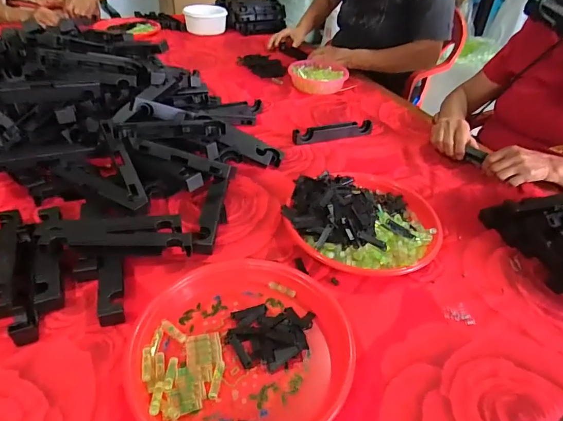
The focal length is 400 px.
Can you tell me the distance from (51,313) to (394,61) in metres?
1.103

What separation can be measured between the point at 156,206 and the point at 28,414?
1.174 feet

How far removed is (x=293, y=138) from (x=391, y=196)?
0.278 m

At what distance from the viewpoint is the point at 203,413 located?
42.6 centimetres

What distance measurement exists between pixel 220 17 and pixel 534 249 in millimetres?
1403

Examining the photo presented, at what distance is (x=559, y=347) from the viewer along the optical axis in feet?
1.646

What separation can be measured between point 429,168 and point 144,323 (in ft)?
2.091

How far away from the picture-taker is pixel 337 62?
124.7cm

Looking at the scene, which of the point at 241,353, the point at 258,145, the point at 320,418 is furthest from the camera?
the point at 258,145

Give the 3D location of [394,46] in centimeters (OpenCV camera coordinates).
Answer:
(34.0, -49.4, 117.6)

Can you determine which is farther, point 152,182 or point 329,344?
point 152,182

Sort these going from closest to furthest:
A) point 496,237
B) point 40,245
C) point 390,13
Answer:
point 40,245
point 496,237
point 390,13

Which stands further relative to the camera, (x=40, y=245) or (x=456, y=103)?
(x=456, y=103)

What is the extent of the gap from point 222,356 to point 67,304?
22.4 centimetres

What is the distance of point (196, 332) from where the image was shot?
1.652ft

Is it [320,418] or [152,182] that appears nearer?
[320,418]

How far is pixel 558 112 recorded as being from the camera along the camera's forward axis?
0.813m

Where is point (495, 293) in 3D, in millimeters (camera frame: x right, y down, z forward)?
(311, 121, 572)

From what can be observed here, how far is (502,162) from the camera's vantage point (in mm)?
750

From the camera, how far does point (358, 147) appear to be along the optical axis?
88.2cm

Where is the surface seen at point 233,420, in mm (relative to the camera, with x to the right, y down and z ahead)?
(-50, 220, 422)

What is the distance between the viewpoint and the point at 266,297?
0.550 metres

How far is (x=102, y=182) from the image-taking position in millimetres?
664
